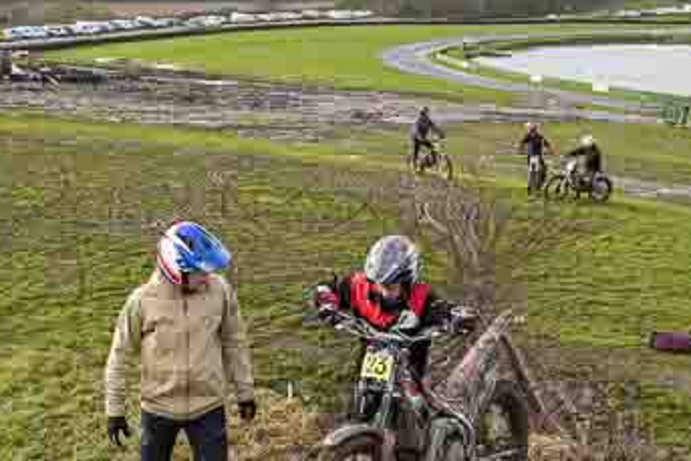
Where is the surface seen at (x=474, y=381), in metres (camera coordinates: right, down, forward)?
(0.96, 1.12, 6.58)

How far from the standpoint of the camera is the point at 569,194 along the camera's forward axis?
884 inches

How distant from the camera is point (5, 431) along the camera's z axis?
28.2 ft

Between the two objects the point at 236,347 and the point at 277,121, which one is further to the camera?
the point at 277,121

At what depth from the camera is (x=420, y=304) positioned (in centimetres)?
602

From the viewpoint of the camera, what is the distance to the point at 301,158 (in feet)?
84.4

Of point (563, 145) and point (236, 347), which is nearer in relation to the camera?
point (236, 347)

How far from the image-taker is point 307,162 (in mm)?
24794

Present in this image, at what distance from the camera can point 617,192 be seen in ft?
86.1

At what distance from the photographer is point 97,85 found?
49.4 metres

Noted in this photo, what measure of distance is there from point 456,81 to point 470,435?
56.7m

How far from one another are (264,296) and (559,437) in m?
5.82

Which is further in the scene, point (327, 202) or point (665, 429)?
point (327, 202)

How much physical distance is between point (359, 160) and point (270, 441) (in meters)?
19.4

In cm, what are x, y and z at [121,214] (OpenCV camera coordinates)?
(-444, -30, 1780)

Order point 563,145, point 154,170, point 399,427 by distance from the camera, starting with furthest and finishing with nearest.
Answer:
point 563,145, point 154,170, point 399,427

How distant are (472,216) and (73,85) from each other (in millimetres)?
34015

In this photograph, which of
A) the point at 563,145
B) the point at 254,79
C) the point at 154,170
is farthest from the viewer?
the point at 254,79

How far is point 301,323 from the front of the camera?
40.0ft

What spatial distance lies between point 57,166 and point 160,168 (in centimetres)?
246

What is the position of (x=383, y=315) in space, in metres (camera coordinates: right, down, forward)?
(0.26, 0.58, 6.01)

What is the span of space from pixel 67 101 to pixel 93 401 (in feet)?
112

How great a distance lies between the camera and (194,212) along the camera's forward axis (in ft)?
59.6
